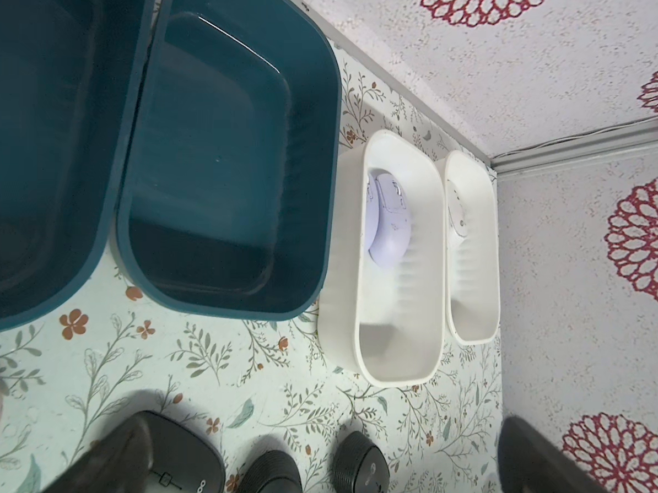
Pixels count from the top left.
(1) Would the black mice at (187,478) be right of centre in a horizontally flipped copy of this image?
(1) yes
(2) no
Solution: (1) yes
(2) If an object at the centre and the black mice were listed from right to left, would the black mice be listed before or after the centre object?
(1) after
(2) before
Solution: (1) after
